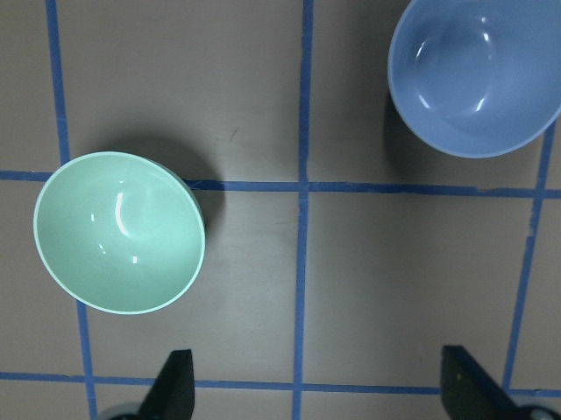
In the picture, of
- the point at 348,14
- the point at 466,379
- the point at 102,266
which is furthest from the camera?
the point at 102,266

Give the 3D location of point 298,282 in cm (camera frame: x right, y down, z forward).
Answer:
(1.2, 8.1, 45.2)

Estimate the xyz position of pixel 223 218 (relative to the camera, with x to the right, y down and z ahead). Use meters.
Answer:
(-0.067, 0.010, 0.433)

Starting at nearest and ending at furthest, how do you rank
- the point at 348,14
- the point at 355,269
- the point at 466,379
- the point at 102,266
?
the point at 466,379 → the point at 348,14 → the point at 102,266 → the point at 355,269

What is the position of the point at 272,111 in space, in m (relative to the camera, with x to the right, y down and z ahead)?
(-0.015, -0.096, 0.402)

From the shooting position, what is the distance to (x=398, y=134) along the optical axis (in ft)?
1.337

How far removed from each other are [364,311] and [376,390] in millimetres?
107

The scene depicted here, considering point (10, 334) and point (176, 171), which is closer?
point (176, 171)

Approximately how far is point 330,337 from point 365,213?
0.495 ft

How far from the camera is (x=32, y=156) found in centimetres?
41.8

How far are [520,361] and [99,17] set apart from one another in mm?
578

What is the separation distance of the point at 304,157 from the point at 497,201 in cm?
20.6

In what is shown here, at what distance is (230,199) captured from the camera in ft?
1.403

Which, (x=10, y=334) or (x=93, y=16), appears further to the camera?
(x=10, y=334)

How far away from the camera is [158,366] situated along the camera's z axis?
1.581 feet

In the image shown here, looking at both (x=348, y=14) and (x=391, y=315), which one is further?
(x=391, y=315)

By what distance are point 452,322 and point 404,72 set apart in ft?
0.922

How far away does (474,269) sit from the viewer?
1.463 feet

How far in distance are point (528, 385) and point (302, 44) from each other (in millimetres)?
465

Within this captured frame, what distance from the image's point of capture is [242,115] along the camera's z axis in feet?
1.325

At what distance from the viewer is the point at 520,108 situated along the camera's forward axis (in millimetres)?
360

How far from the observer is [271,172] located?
0.420 metres

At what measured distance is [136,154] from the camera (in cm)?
41.6
